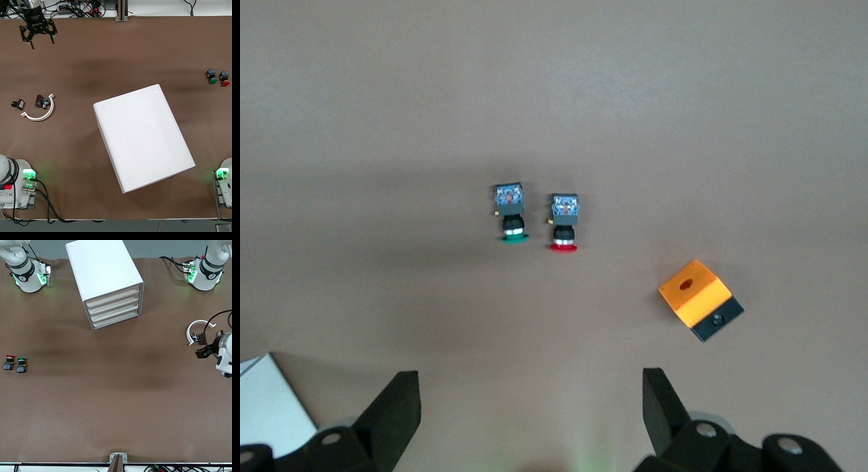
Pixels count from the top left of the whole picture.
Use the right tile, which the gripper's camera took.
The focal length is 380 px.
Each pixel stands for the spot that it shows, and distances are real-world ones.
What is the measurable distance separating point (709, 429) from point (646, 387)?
0.157ft

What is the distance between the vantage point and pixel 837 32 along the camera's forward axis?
475 mm

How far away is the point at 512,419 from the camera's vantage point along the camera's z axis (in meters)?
0.62

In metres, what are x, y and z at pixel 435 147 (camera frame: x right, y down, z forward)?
(-0.157, -0.118, 0.493)

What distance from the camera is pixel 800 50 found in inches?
18.85

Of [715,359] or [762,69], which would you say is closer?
[762,69]

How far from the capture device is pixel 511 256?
542mm

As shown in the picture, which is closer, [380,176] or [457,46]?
[457,46]

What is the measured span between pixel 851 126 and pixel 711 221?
0.22 meters

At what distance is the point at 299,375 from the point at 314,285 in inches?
6.20

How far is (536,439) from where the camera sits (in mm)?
639

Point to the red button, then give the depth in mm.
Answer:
(563,224), 506 mm

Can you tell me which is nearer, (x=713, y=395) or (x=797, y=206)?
(x=797, y=206)

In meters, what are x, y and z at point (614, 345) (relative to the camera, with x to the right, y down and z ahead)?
(0.091, 0.169, 0.593)

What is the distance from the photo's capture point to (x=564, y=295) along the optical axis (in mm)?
564

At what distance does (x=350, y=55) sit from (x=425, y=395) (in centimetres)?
49.5

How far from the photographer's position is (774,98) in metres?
0.49

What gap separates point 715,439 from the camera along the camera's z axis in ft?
0.33
